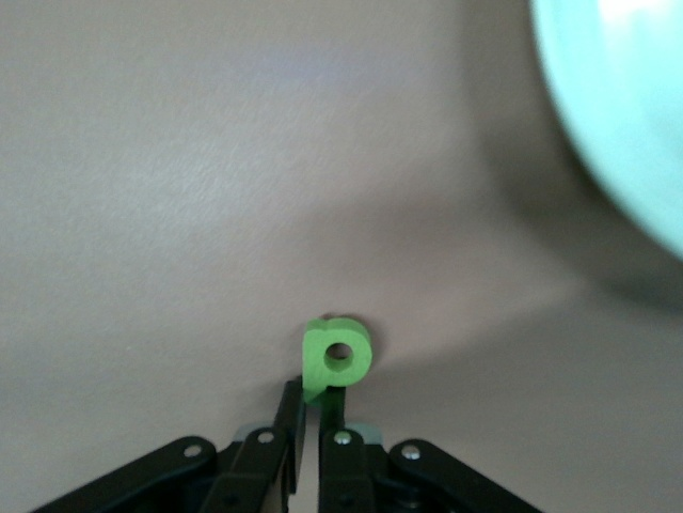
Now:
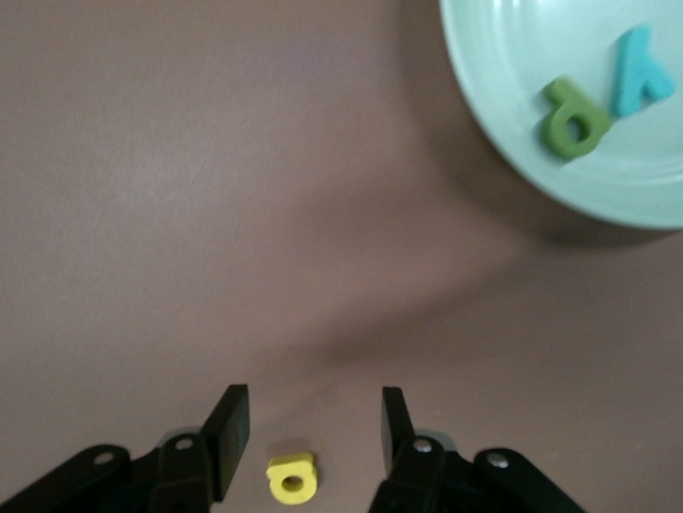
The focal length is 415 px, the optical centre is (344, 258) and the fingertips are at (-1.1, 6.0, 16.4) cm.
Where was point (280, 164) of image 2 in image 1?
[294, 176]
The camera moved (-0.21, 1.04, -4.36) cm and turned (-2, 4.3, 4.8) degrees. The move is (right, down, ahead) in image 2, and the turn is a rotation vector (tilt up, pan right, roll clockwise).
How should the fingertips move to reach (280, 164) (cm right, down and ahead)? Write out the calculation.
Same point in image 1: (294, 176)
Lens distortion: small
With the camera's turn undone = (294, 176) rotated by (2, -4.3, -4.8) degrees = (254, 166)
Parallax in x = 254 - 280 = -26 px
Pixels from centre = 254 - 344 = -90 px
Depth = (focal length * move right - pixels from centre * move ahead) / parallax = (415 * (-0.21) - (-90) * (-4.36)) / (-26) = (-87.15 - 392.4) / (-26) = -479.55 / (-26) = 18.4 cm
Right of the camera = (x - centre x) * depth / focal length = (280 - 344) * 18.4 / 415 = -2.8 cm
Down from the camera = (y - centre y) * depth / focal length = (164 - 258) * 18.4 / 415 = -4.2 cm
From the fingertips = (right, down, depth) - fingertips = (-2.8, -4.2, 18.4) - (-1.1, 6.0, 16.4) = (-1.7, -10.2, 2.0) cm
If I closed now, would that point be between the fingertips? no
